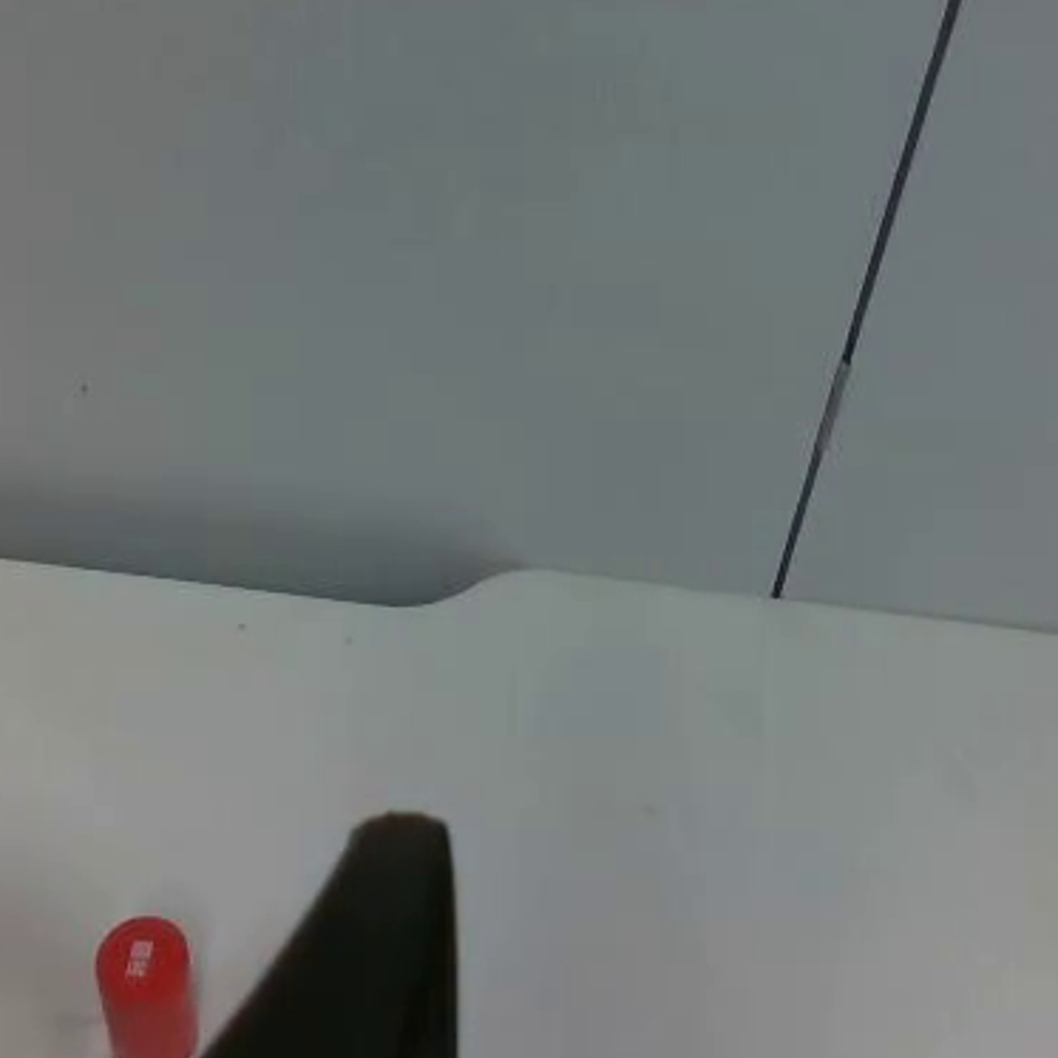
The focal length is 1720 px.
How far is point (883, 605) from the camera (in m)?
0.746
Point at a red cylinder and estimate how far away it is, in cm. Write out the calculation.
Location: (148, 994)
Opposite edges: (102, 1006), (195, 991)
Size in pixels = √((195 - 102)² + (1006 - 991)²) = 94 px
Real size ≈ 2.9 cm
Distance = focal length × real size / size in pixels = 1720 × 2.9 / 94 = 53.1 cm
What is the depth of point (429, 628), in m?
0.728
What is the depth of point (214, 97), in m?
0.576
